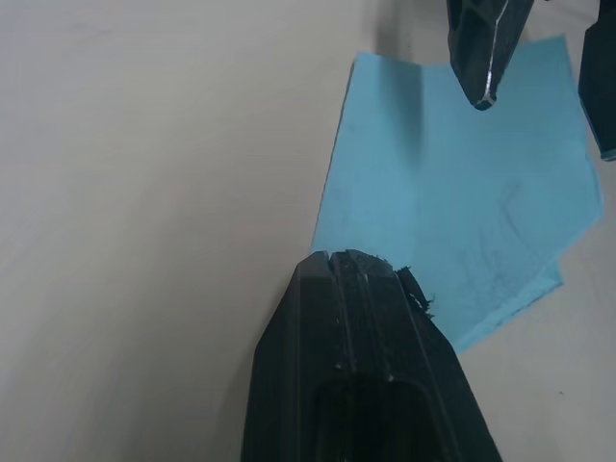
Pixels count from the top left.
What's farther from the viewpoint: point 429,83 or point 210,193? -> Point 429,83, by depth.
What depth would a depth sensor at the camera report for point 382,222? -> Point 382,222 sits about 10.5 cm away.
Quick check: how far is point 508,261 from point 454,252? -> I'd say 1.5 cm.
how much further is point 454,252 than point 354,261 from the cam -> About 2.4 cm.
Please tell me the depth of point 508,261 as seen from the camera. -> The depth is 10.3 cm.
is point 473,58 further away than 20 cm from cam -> No
